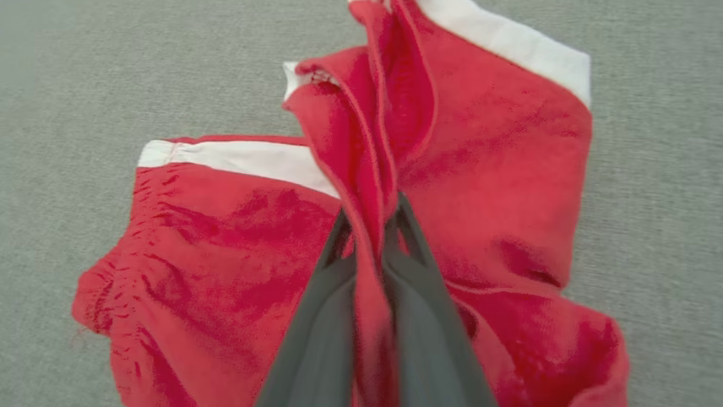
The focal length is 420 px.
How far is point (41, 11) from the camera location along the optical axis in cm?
37.5

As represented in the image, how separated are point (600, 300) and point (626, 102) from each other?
0.096 m

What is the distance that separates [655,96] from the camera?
0.193 meters

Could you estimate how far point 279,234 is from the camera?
7.08 inches

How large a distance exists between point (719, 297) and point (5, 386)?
34.3cm

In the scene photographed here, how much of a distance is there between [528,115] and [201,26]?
0.815 ft

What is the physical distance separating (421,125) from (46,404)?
23.7cm

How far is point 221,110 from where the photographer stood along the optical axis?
0.254 meters

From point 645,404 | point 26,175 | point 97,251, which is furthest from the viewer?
point 26,175

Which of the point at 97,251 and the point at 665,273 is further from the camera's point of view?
the point at 97,251

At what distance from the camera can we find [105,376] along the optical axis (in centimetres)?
20.9

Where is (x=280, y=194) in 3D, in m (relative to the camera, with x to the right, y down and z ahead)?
(-0.035, -0.004, 0.181)

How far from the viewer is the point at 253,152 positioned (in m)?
0.194

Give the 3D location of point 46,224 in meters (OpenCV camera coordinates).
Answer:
(-0.197, 0.013, 0.256)

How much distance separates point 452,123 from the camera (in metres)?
0.151

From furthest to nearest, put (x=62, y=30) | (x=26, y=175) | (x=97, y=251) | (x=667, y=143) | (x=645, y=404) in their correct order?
(x=62, y=30) → (x=26, y=175) → (x=97, y=251) → (x=667, y=143) → (x=645, y=404)

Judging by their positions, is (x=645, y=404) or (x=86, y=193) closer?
(x=645, y=404)

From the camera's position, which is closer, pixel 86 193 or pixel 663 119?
pixel 663 119

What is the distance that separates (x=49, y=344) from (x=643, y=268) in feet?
0.956

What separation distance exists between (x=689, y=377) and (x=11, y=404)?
315 millimetres

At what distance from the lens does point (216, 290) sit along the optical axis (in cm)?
17.7

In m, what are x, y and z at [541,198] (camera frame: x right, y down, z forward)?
(0.066, -0.002, 0.153)

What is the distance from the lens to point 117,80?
29.3cm
